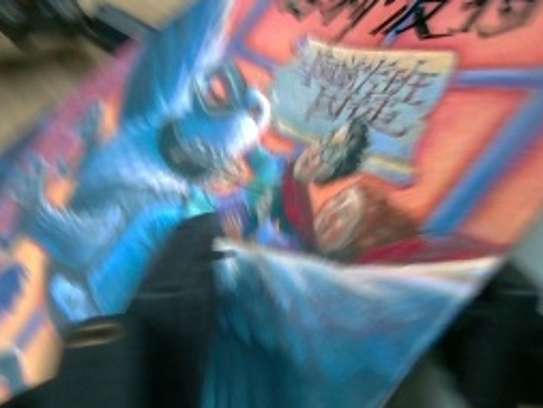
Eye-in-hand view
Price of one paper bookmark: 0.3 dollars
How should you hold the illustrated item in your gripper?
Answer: Gently, without creasing or tearing it.
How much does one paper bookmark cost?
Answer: 0.3 dollars
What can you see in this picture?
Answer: A blurry close-up of a colourful illustrated cover in blue, orange and red, showing painted figures and a sign, with dark gripper parts at the bottom.
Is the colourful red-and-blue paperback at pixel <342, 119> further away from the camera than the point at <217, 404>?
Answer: yes
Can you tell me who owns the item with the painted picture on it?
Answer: I can't tell who owns it from the photo.
